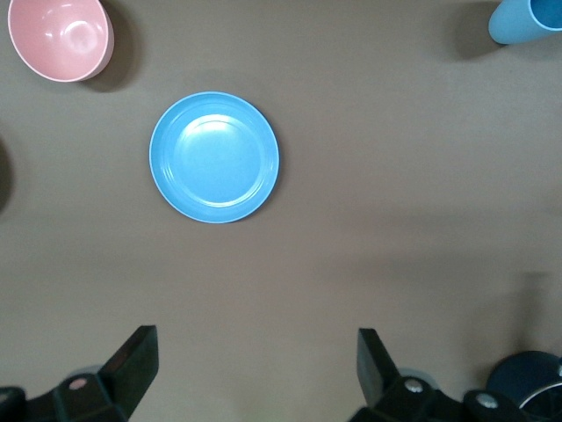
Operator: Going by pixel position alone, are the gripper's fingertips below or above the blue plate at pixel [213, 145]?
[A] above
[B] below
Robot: [B] below
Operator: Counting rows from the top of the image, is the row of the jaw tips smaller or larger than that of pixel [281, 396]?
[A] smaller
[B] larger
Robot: [A] smaller
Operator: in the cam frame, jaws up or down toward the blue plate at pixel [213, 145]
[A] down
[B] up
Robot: [B] up
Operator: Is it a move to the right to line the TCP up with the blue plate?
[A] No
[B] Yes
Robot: [A] No
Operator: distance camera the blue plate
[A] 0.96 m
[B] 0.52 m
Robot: [B] 0.52 m
